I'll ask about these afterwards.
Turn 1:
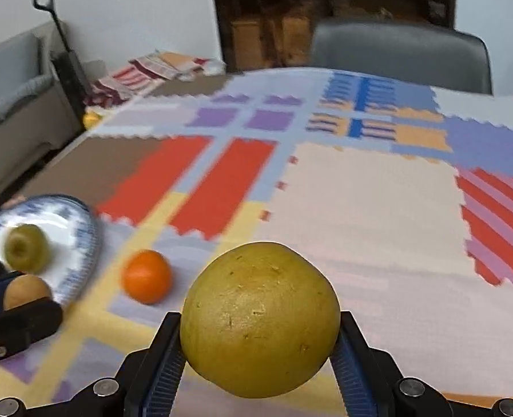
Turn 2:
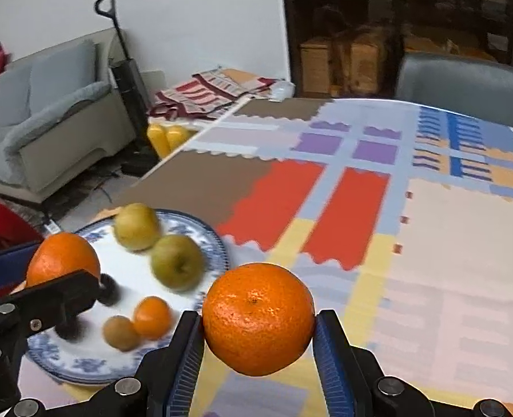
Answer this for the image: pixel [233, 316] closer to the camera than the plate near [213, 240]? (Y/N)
Y
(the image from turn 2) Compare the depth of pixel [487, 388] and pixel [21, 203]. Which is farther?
pixel [21, 203]
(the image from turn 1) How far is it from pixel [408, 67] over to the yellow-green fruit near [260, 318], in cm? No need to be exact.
65 centimetres
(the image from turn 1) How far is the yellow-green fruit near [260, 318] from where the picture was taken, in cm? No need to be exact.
9 centimetres
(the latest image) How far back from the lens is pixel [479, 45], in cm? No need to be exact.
101 centimetres
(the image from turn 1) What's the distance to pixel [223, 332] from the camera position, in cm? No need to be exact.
9 centimetres
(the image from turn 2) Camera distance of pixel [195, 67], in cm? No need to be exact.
182 centimetres
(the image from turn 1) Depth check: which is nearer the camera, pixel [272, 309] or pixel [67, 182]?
pixel [272, 309]
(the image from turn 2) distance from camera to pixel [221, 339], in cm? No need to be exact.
11 centimetres
